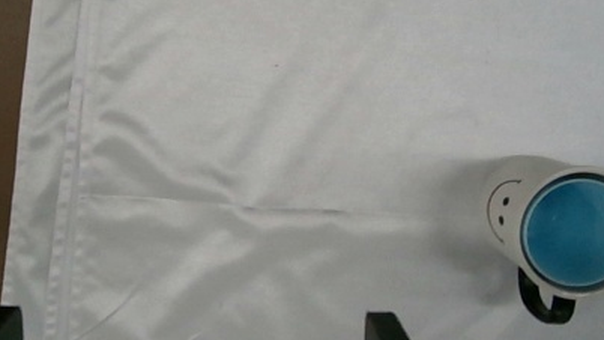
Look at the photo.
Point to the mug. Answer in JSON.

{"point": [505, 194]}

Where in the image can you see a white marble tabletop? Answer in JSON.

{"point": null}

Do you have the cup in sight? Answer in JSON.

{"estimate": true}

